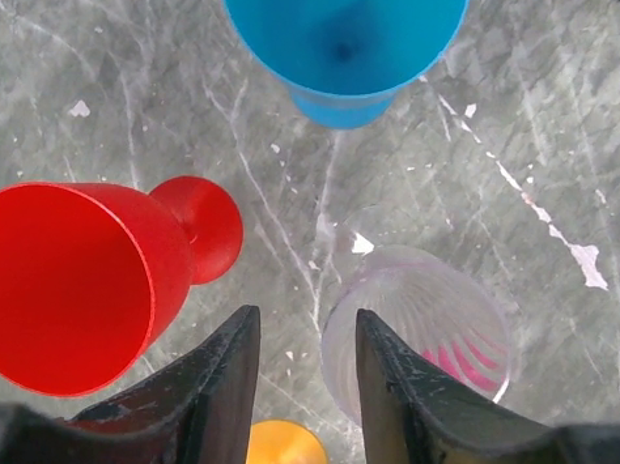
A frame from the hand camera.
### Under 10 cm from the camera, the spot at pixel [517, 254]? Reply YES or NO.
NO.

### What is the depth value of the spot at pixel [279, 158]?
34.5 cm.

### I want to know how far the spot at pixel [16, 207] is from the spot at pixel [310, 335].
21.2 cm.

### Calculate the distance from the spot at pixel [517, 254] to the spot at pixel [114, 29].
30.6 cm.

### How far is the spot at pixel [68, 30] located from the spot at pixel [279, 158]?
16.3 cm.

### Could you figure out which of the spot at pixel [16, 207] and the spot at pixel [310, 335] is farther away?
The spot at pixel [310, 335].

### depth of the spot at pixel [68, 30]
34.2 cm.

